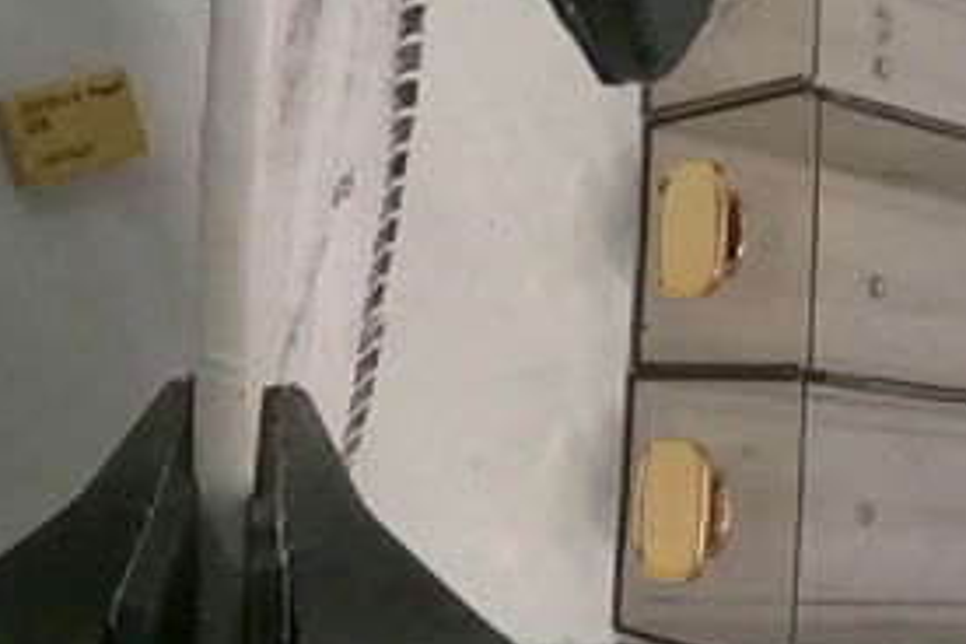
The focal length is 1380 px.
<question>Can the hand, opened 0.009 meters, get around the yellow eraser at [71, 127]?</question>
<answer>no</answer>
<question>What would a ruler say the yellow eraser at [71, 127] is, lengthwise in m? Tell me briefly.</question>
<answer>Estimated 0.035 meters.</answer>
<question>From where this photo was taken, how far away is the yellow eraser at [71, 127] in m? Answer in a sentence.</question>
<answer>The yellow eraser at [71, 127] sits about 0.325 meters away.</answer>
